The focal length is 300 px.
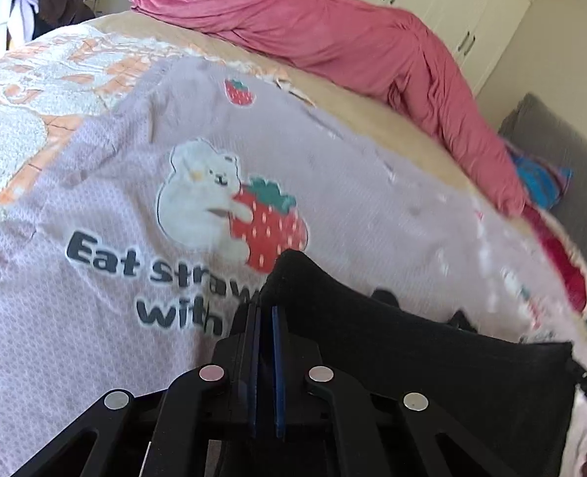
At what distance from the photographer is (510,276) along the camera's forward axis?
1.675 feet

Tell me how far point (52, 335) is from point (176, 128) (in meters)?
0.251

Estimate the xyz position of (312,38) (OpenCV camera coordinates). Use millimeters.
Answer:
(71, -611, 785)

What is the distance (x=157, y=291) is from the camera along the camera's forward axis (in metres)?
0.184

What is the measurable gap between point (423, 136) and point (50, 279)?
1.144 meters

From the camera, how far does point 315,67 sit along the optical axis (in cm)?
88.4

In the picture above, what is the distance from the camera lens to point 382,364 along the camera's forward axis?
0.522 feet

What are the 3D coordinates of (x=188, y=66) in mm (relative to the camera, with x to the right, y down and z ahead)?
(-165, -283, 419)

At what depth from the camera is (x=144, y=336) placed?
0.162 metres

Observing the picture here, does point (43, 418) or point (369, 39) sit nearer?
point (43, 418)

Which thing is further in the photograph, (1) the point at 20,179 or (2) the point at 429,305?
(2) the point at 429,305

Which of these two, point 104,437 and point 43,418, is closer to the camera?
point 104,437

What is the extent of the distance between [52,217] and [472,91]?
3.149m

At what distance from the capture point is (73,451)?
0.042m

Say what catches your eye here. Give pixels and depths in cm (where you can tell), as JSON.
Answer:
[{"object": "small black garment", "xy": [413, 361], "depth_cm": 16.8}, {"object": "pink duvet", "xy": [314, 11], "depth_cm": 74.0}, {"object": "lilac strawberry-print blanket", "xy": [117, 223], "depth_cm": 19.6}, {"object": "grey headboard", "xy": [585, 164]}]

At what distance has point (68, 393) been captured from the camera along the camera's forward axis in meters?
0.116

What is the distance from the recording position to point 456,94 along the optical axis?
0.976 metres

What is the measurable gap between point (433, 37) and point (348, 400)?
1424 millimetres
